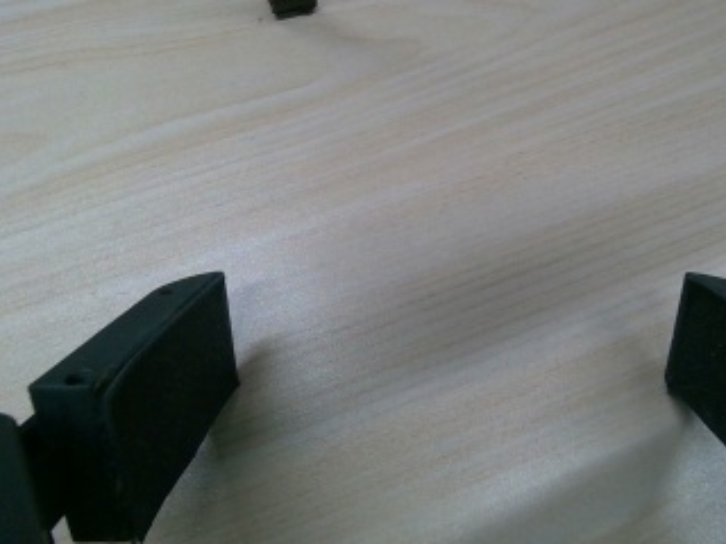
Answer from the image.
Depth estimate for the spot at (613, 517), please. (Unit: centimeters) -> Approximately 10.4 cm.
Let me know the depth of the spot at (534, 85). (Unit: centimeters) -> Close to 16.9 cm.
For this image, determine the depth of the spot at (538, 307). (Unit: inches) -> The camera is 5.1 in from the spot at (538, 307).
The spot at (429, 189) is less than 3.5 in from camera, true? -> no
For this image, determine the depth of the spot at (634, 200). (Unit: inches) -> Somewhere near 5.7 in.
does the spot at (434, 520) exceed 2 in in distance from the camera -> yes
